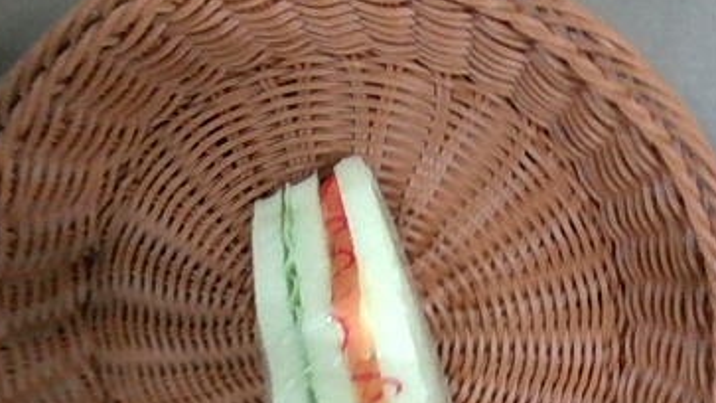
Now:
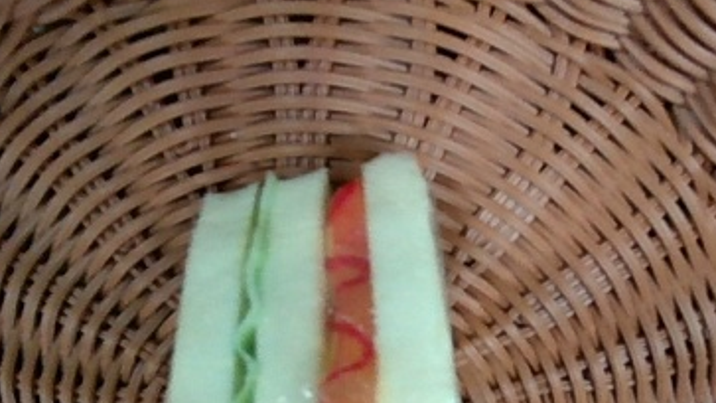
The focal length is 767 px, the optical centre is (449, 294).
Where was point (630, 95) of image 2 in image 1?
[483, 98]
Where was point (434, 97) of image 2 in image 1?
[371, 123]
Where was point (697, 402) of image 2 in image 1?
[568, 271]
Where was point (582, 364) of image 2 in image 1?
[489, 260]
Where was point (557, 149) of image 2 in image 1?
[446, 137]
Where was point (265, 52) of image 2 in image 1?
[274, 116]
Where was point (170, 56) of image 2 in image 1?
[223, 130]
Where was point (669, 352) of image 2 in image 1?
[541, 244]
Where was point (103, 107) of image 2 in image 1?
[192, 165]
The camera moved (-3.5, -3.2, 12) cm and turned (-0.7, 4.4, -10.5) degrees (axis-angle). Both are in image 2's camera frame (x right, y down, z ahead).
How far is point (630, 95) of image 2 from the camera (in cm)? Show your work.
Match in image 1: (483, 98)
Lens distortion: small
Corrected for the turn = (483, 98) rotated by (0.7, -4.4, 10.5) degrees = (460, 93)
Parallax in x = 460 - 630 = -170 px
Pixels from centre = 460 - 449 = 11 px
Depth = (focal length · move right - pixels from centre · move ahead) / parallax = (767 · (-3.5) - 11 · 12) / (-170) = (-2684.5 - 132) / (-170) = -2816.5 / (-170) = 16.6 cm
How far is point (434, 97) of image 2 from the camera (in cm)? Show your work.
Match in image 1: (371, 123)
Lens distortion: small
Corrected for the turn = (371, 123) rotated by (0.7, -4.4, 10.5) degrees = (345, 95)
Parallax in x = 345 - 434 = -89 px
Pixels from centre = 345 - 449 = -104 px
Depth = (focal length · move right - pixels from centre · move ahead) / parallax = (767 · (-3.5) - (-104) · 12) / (-89) = (-2684.5 - (-1248)) / (-89) = -1436.5 / (-89) = 16.1 cm
